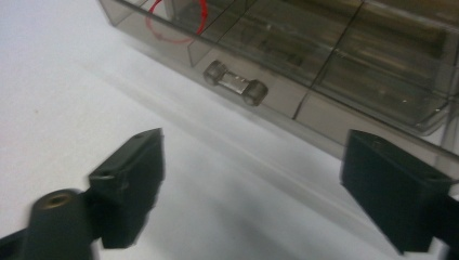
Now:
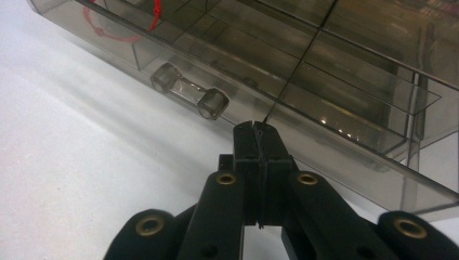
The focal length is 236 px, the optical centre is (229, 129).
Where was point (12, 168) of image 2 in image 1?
[109, 127]
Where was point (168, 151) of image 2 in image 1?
[225, 117]
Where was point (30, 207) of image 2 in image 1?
hidden
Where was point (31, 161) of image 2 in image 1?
[121, 122]
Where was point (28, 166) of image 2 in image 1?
[119, 125]
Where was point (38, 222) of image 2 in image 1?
hidden
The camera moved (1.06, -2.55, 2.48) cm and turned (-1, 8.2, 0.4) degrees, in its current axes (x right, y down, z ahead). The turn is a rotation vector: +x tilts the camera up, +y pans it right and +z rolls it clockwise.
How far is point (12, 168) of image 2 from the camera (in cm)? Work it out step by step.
In image 1: (109, 127)
Lens distortion: small
Without the rotation = (109, 127) rotated by (1, -8.2, -0.4) degrees = (63, 124)
Shift in x = 63 - 12 = 51 px
Pixels from centre = 63 - 229 = -166 px
Depth = (focal length * move right - pixels from centre * move ahead) / shift = (236 * 1.06 - (-166) * 2.48) / 51 = (250.16 - (-411.68)) / 51 = 661.84 / 51 = 13.0 cm
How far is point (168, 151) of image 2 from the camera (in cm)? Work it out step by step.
In image 1: (225, 117)
Lens distortion: small
Without the rotation = (225, 117) rotated by (1, -8.2, -0.4) degrees = (191, 113)
Shift in y = 113 - 151 = -38 px
Pixels from centre = 113 - 129 = -16 px
Depth = (focal length * move down - pixels from centre * move ahead) / shift = (236 * (-2.55) - (-16) * 2.48) / (-38) = (-601.8 - (-39.68)) / (-38) = -562.12 / (-38) = 14.8 cm
